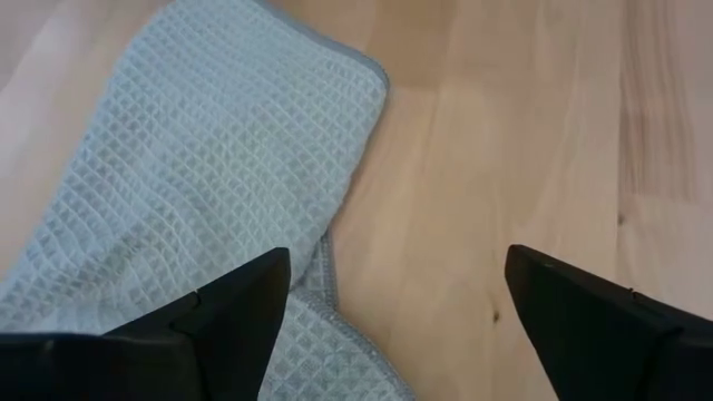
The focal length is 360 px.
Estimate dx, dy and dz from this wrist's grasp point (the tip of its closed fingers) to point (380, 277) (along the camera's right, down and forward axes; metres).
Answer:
(0.000, 0.017, 0.067)

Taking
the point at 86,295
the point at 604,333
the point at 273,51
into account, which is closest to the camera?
the point at 604,333

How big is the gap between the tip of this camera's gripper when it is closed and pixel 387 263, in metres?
0.070

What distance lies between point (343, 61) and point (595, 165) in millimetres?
150

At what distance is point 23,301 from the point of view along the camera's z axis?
0.559 feet

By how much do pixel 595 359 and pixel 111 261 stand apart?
0.199 metres

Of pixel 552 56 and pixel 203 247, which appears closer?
pixel 203 247

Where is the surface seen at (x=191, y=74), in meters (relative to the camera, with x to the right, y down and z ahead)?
(-0.104, -0.080, 0.222)

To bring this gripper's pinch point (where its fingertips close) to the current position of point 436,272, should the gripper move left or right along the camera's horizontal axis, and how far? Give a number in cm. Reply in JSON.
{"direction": "right", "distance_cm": 2.7}

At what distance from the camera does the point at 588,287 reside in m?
0.077

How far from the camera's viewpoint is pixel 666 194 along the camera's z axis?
0.177 m

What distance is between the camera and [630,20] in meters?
0.214

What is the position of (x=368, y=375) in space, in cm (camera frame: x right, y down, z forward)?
(0.4, 7.3, 15.3)

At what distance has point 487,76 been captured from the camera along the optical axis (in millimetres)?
209

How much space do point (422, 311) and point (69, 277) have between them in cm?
17.1

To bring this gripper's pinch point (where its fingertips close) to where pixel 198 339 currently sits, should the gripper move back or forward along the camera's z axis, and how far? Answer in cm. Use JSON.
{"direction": "back", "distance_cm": 5.1}

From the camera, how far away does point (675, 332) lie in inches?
2.35

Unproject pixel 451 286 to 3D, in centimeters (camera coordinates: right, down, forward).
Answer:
(4.4, 4.0, 17.2)

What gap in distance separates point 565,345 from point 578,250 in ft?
0.372

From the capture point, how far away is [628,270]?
0.167 m

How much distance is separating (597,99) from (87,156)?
28.9 centimetres

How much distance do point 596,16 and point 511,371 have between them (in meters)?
0.212

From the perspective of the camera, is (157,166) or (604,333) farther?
(157,166)

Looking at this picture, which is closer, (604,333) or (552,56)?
(604,333)

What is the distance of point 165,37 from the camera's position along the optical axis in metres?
0.234

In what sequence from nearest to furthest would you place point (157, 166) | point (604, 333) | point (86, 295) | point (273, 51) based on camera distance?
point (604, 333)
point (86, 295)
point (157, 166)
point (273, 51)

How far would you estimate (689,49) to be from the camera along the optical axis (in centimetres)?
20.3
